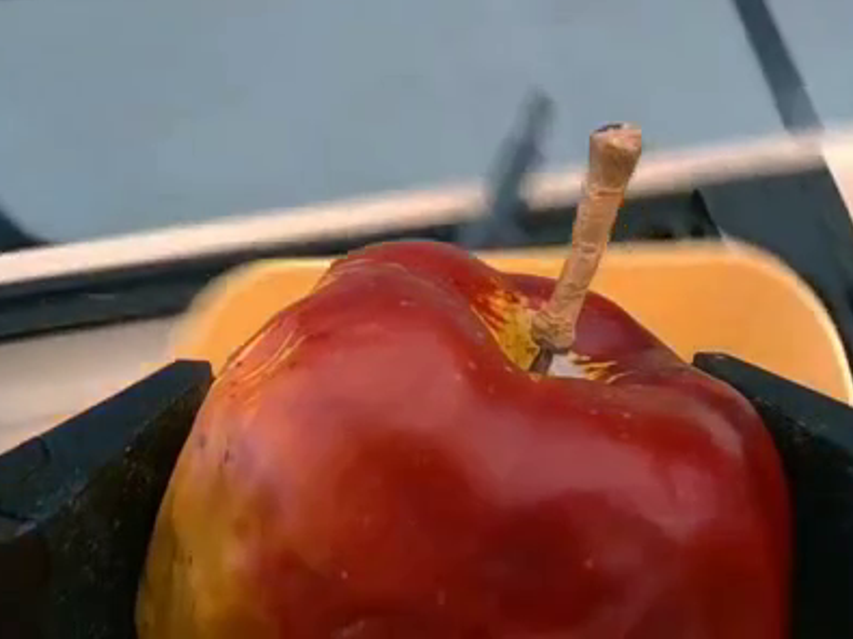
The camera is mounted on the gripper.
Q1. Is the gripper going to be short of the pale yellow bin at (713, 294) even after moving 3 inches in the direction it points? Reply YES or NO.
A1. YES

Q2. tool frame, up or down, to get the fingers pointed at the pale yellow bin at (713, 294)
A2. down

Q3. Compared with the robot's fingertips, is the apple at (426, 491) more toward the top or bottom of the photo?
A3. bottom

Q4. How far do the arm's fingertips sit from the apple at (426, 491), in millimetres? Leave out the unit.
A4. 47

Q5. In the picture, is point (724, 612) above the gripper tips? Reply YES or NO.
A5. NO

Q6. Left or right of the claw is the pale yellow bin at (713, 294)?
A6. right

